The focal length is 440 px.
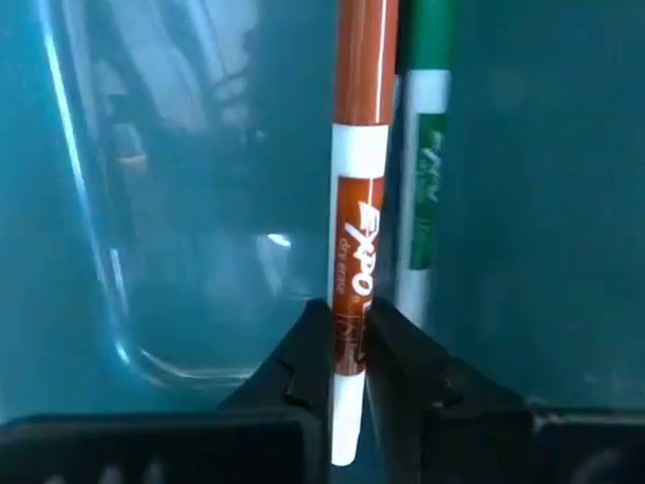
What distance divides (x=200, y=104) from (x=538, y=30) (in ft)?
0.30

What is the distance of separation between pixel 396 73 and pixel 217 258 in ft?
0.26

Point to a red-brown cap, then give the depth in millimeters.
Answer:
[367,66], 76 millimeters

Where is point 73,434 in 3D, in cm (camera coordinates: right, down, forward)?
(-2.0, 1.6, 3.5)

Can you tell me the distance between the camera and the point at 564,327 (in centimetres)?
10.0

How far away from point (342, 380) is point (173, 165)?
8.3cm

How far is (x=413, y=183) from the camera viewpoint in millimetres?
134

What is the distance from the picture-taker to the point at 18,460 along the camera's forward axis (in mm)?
35

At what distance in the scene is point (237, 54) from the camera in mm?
126

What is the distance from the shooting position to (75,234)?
0.13 m

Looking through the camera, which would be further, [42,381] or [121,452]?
[42,381]

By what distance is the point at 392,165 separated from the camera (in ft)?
0.44

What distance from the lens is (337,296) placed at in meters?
0.10

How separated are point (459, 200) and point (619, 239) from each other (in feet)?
0.18

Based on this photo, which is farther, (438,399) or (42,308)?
(42,308)

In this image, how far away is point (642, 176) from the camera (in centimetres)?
7.8

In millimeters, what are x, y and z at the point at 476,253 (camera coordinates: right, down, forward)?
(46, 3, 132)

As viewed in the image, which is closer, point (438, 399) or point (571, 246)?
point (438, 399)

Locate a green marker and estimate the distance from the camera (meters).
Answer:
[426, 176], 0.133 meters
